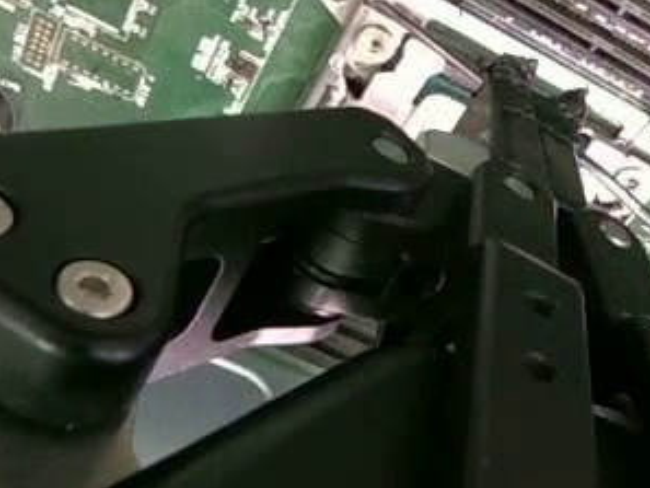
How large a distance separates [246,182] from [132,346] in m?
0.028

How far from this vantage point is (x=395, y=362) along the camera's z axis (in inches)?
3.37

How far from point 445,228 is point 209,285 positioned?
0.032 m

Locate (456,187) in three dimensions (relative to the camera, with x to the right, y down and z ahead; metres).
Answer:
(0.018, -0.008, 0.121)

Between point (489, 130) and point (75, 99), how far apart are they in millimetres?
120

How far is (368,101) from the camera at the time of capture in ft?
0.641

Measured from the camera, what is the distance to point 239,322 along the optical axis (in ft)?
0.346

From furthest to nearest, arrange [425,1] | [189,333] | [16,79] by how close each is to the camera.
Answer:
[16,79], [425,1], [189,333]

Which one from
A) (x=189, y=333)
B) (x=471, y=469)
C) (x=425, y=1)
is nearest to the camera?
(x=471, y=469)

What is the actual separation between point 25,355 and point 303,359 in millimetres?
197

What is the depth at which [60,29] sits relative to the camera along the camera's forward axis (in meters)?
0.209

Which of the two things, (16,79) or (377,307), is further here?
(16,79)

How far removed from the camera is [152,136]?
0.314 ft

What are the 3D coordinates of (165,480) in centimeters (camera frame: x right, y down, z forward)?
(-1.1, 1.7, 6.6)

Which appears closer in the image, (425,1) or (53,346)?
(53,346)

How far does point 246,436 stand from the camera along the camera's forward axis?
0.238 feet

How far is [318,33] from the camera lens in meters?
0.196

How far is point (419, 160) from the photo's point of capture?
11.4 cm

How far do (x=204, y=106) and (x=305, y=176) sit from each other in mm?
120

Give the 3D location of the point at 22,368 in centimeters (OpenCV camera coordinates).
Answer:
(-2.3, 1.0, 7.2)

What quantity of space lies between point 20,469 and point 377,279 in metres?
0.051

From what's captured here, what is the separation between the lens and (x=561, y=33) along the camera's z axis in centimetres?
18.0

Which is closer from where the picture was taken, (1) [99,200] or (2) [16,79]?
(1) [99,200]
